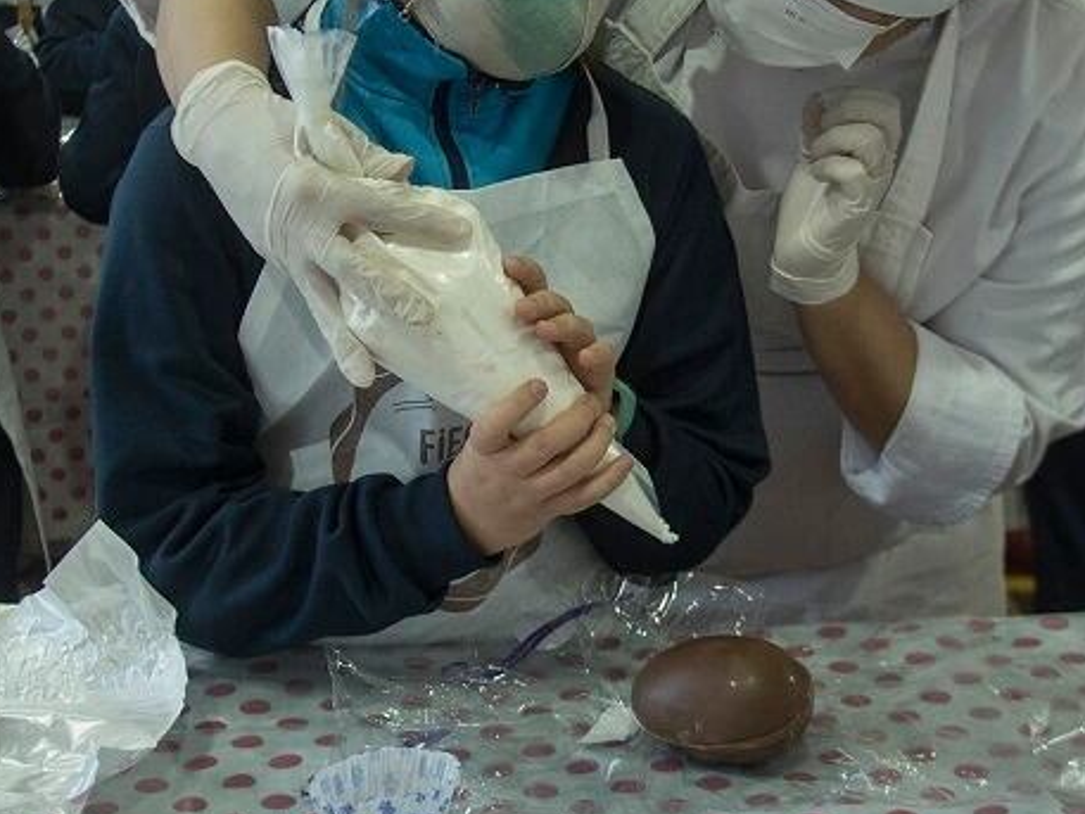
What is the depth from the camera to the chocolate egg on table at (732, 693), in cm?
152.1
